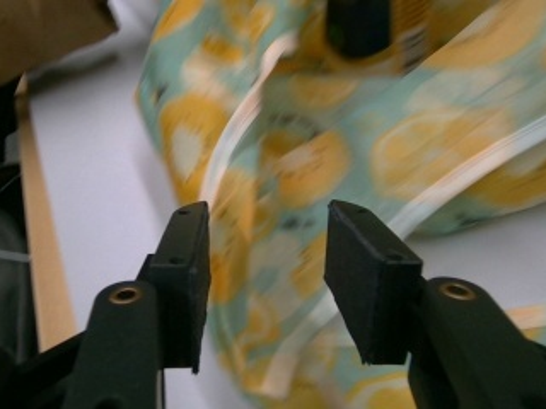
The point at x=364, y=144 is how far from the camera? roughly 17.8cm
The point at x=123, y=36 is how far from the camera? roughly 35.3cm
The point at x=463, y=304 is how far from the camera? roughly 6.5cm
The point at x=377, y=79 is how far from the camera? roughly 20.1cm
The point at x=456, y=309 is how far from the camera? roughly 6.4cm
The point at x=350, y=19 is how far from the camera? roughly 18.6cm
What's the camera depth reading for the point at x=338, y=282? roughly 9.6cm
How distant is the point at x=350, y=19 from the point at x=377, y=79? roughly 3.4cm
